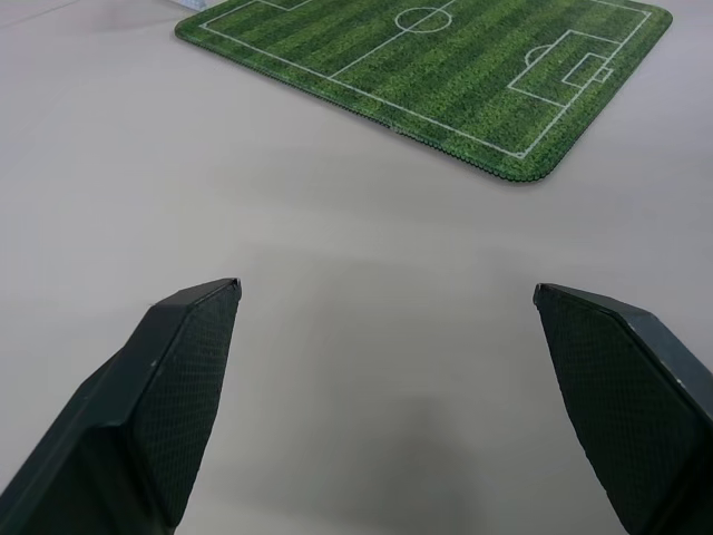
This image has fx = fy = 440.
Between the spot at <579, 421> and the spot at <562, 93>, what's closest to the camera?
Answer:
spot at <579, 421>
Between the spot at <210, 76> and the spot at <469, 147>, what's closest to the camera?
Answer:
spot at <469, 147>
Between the spot at <556, 62> and the spot at <478, 142>, what's closest to the camera?
Answer:
spot at <478, 142>
Estimate, in the real 3D scene, the distance from the spot at <556, 62> to the spot at <579, 421>. Answer in inches. Digits only.
Answer:
7.9
How far does the camera sit from the spot at <206, 19> (inches)? Digits only.
Answer:
10.7
